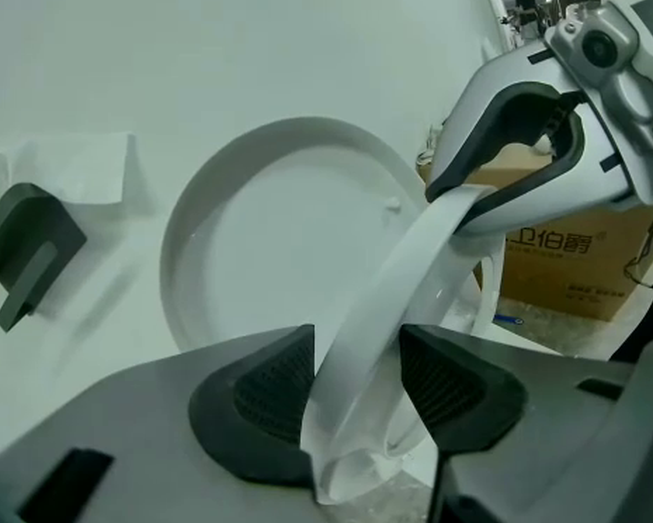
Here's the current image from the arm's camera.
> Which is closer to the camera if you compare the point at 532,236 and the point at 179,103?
point at 179,103
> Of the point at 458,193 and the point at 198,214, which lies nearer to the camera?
point at 458,193
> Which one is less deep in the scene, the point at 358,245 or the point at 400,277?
point at 400,277
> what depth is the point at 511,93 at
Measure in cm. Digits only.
6.4
